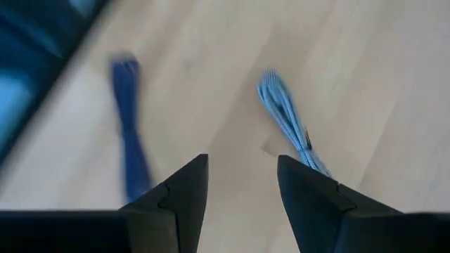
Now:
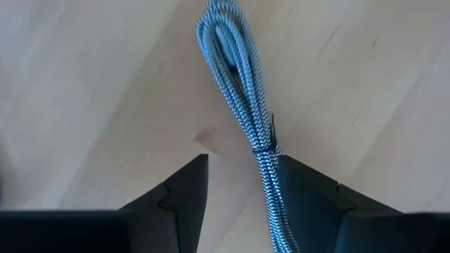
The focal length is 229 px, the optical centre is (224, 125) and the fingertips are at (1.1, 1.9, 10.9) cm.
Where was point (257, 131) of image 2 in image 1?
[299, 138]
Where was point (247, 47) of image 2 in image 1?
[287, 94]
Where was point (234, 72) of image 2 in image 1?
[281, 110]
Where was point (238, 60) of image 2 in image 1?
[283, 101]
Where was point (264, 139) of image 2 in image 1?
[304, 142]
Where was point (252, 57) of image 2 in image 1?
[291, 99]
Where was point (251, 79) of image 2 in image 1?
[291, 110]
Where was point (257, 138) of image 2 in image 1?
[300, 142]
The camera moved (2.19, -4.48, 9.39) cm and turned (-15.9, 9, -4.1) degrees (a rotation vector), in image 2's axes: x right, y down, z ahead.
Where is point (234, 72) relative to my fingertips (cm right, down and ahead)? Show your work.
Same point in image 1: (281, 110)
Lens distortion: small
Corrected for the turn = (281, 110) rotated by (15.9, -9, 4.1) degrees = (249, 48)
Disparity in y = 48 − 72 = -24 px
Pixels from centre = 48 − 125 = -77 px
Depth = (focal length × move down − pixels from centre × move ahead) / disparity = (229 × (-4.48) − (-77) × 9.39) / (-24) = (-1025.92 − (-723.03)) / (-24) = -302.89 / (-24) = 12.6 cm
Right of the camera = (x − centre x) × depth / focal length = (234 − 224) × 12.6 / 229 = 0.6 cm
Down from the camera = (y − centre y) × depth / focal length = (72 − 125) × 12.6 / 229 = -2.9 cm
From the fingertips = (right, down, depth) − fingertips = (0.6, -2.9, 12.6) − (1.1, 1.9, 10.9) = (-0.5, -4.8, 1.7) cm
Would closing now pinch that exact spot? no
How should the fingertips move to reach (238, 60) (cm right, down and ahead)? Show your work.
Same point in image 1: (283, 101)
Lens distortion: small, but there's too little parallax to triangulate reliably
Depth by eye ≈ 11.7 cm
Right of the camera = (x − centre x) × depth / focal length = (238 − 224) × 11.7 / 229 = 0.7 cm
Down from the camera = (y − centre y) × depth / focal length = (60 − 125) × 11.7 / 229 = -3.3 cm
From the fingertips = (right, down, depth) − fingertips = (0.7, -3.3, 11.7) − (1.1, 1.9, 10.9) = (-0.4, -5.2, 0.8) cm
Would closing now pinch that exact spot? no
